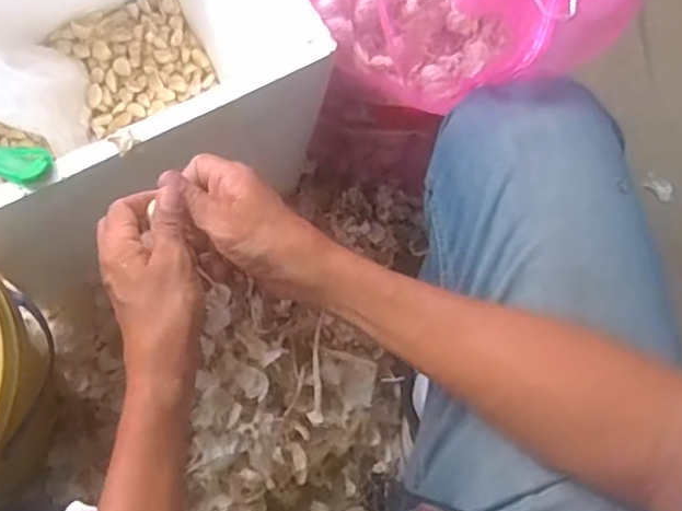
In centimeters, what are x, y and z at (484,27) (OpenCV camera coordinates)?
(15.0, -25.0, 73.4)

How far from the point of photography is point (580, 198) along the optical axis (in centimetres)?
48.6

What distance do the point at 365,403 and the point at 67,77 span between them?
570mm

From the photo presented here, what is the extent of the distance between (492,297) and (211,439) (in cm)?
39.4

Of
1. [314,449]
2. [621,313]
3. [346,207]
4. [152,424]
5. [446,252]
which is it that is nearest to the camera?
[152,424]

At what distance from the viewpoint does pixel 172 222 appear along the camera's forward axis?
1.447ft

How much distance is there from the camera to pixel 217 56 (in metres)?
0.866

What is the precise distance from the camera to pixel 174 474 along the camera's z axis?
0.385 meters

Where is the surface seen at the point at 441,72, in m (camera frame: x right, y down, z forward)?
(0.104, -0.199, 0.722)

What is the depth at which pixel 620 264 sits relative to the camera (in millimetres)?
485

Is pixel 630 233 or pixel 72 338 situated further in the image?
pixel 72 338

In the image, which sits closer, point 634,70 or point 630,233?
point 630,233

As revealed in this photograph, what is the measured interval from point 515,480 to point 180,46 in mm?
702

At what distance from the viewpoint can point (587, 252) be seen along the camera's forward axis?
482 mm

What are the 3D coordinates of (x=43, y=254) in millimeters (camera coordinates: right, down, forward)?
(-379, -1, 770)

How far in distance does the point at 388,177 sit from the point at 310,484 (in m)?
0.420

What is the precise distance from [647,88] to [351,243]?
0.642 m

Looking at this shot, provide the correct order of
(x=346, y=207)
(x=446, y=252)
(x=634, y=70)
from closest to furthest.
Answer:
(x=446, y=252) → (x=346, y=207) → (x=634, y=70)

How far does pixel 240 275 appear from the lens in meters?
0.480

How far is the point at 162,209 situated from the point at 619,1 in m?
0.368

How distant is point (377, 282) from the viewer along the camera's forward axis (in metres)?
0.440

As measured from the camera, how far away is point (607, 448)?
0.408 meters

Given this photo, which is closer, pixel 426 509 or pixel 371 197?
pixel 426 509
